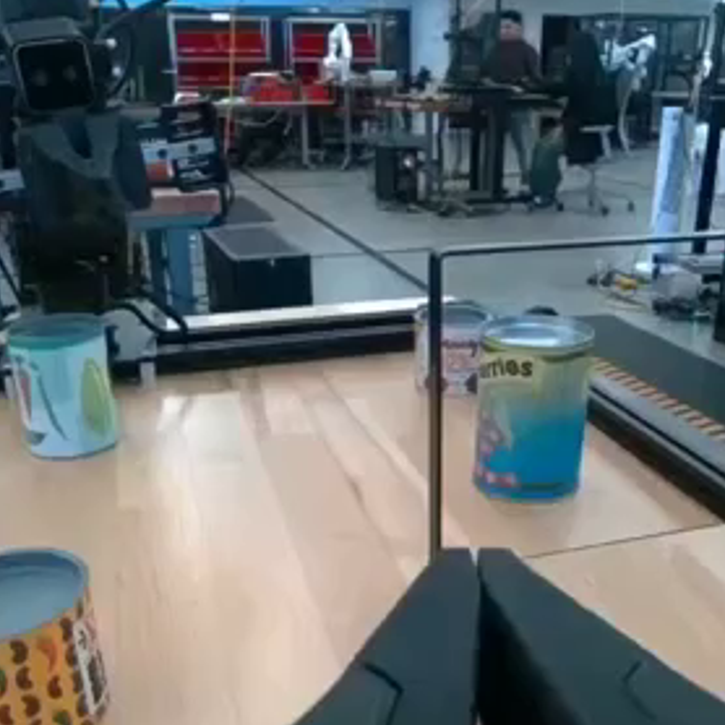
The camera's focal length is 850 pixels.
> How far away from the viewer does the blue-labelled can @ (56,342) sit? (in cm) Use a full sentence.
The blue-labelled can @ (56,342) is at a depth of 54.6 cm.
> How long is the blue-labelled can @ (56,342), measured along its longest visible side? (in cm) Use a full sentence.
Along its longest axis, the blue-labelled can @ (56,342) measures 9.9 cm.
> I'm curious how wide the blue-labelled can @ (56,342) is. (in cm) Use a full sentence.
Width-wise, the blue-labelled can @ (56,342) comes in at 6.5 cm.
